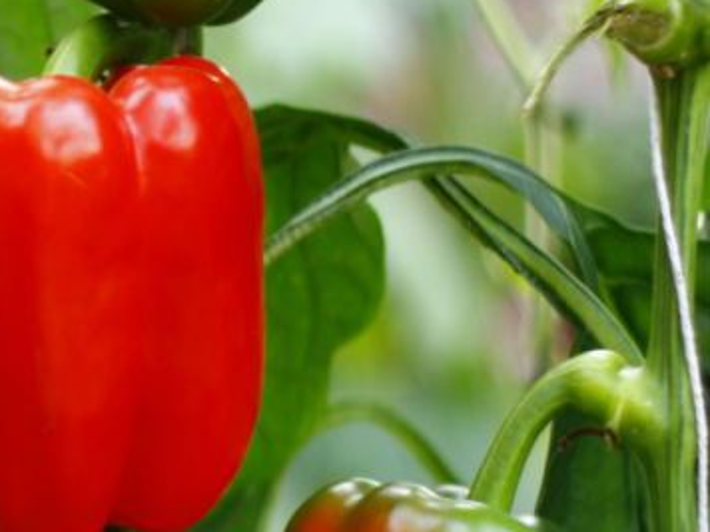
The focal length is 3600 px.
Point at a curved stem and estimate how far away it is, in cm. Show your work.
Location: (473, 222)
Edge pixels: (346, 178), (637, 345)
Size in pixels = √((637 − 346)² + (345 − 178)²) = 336 px
Real size ≈ 7.6 cm
Depth = focal length × real size / size in pixels = 3600 × 7.6 / 336 = 81.4 cm
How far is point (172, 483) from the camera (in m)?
0.797
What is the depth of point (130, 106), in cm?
77.3
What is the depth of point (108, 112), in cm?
76.4
